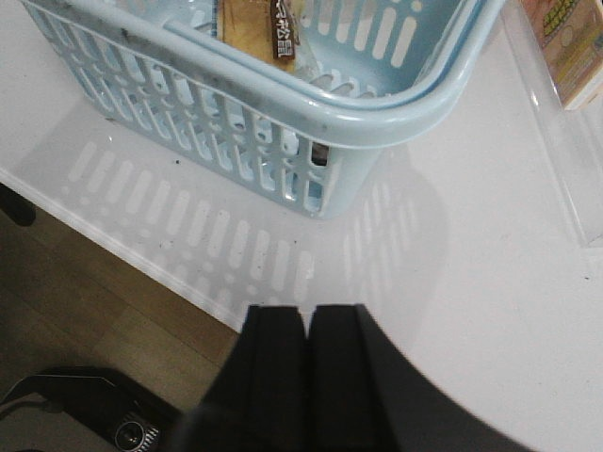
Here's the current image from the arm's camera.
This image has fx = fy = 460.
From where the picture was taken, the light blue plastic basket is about 437 mm away.
